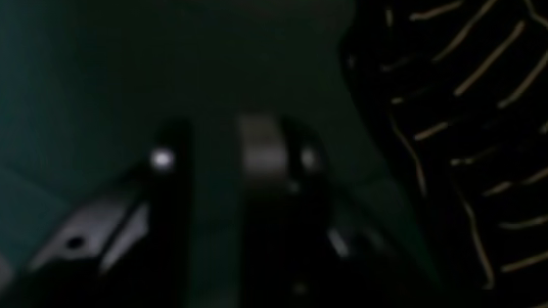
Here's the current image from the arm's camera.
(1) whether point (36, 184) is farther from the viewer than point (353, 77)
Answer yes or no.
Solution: No.
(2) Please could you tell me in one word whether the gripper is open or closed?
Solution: Open
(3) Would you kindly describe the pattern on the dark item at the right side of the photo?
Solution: Thin, pale, broken stripes
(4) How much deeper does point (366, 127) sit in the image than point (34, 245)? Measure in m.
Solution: 0.097
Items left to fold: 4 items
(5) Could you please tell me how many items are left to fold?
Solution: 4 items
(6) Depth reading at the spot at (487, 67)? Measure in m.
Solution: 0.391
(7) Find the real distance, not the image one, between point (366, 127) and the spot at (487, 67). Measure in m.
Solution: 0.105
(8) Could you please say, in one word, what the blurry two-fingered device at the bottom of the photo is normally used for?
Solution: Gripping
